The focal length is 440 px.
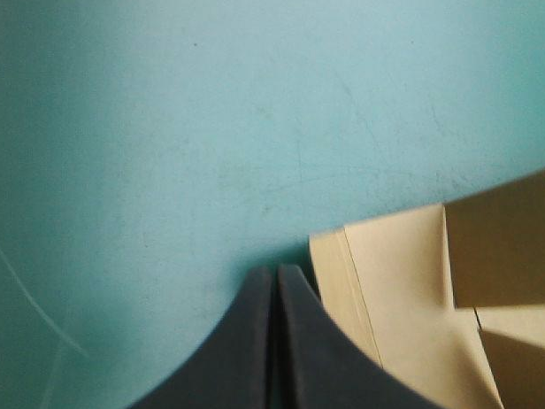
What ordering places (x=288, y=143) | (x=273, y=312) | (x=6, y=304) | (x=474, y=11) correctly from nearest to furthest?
(x=273, y=312) < (x=6, y=304) < (x=288, y=143) < (x=474, y=11)

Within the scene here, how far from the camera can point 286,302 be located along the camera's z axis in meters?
0.096

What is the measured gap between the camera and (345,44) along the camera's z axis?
16.21 inches

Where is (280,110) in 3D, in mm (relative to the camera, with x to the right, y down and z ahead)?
(6, -80, 365)

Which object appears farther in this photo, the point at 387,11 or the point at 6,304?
the point at 387,11

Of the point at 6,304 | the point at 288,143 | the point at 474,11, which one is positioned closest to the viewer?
the point at 6,304

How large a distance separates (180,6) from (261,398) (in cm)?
35.2

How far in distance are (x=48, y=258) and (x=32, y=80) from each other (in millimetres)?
121

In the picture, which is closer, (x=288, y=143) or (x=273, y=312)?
(x=273, y=312)

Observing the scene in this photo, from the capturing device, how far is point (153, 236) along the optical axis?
0.300 metres

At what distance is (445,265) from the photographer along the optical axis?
0.344 metres

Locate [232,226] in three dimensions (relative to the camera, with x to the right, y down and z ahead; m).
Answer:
(-0.030, 0.016, 0.324)

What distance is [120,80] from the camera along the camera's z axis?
31.7cm

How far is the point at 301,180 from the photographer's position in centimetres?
35.7

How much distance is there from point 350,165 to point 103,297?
222mm

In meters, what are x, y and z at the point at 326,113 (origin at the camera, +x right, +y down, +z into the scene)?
(0.048, -0.080, 0.383)

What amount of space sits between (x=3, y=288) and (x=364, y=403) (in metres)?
0.261

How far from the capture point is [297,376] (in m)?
0.071

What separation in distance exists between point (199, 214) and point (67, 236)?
86 mm

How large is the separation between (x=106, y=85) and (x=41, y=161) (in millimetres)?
71

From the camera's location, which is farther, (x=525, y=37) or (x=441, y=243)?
(x=525, y=37)

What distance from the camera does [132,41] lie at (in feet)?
1.074

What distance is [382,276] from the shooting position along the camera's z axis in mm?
323
